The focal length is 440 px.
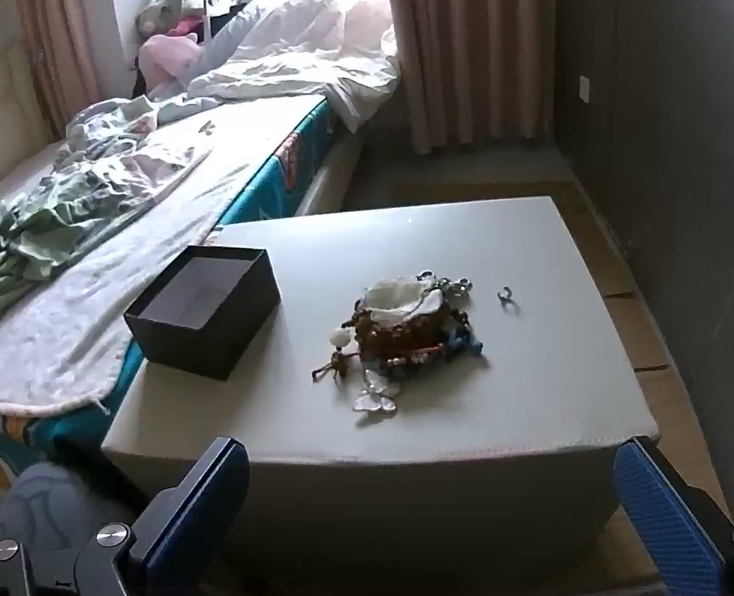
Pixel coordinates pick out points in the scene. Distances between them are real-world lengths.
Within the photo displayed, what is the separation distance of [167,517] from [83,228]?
2.486 feet

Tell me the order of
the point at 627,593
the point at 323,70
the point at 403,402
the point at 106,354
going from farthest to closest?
the point at 323,70 → the point at 627,593 → the point at 106,354 → the point at 403,402

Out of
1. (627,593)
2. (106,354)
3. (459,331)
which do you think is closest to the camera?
(459,331)

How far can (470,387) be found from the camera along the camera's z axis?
317mm

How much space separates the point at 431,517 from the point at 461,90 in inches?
65.58

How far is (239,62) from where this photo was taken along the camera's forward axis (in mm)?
1542

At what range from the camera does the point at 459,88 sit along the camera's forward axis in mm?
1601

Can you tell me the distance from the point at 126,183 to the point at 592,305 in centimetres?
82.1

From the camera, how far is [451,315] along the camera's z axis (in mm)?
374

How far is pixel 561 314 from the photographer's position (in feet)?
1.17

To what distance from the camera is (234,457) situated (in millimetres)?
103

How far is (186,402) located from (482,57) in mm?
1698

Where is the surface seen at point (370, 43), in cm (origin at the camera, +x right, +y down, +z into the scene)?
(-1.6, -101.2, 156.0)

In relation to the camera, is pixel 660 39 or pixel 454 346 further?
pixel 660 39

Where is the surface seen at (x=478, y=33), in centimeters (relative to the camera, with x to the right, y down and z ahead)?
(40.1, -104.9, 148.0)

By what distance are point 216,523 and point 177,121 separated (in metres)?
1.53

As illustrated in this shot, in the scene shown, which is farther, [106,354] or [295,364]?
[106,354]

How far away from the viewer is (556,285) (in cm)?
38.7

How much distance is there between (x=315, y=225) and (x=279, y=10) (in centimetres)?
155.5

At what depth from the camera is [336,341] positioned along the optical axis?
1.201 feet

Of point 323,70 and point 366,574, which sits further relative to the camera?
point 323,70

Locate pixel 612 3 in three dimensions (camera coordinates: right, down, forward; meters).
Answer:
(0.655, -0.855, 0.909)

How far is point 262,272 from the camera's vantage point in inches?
16.13
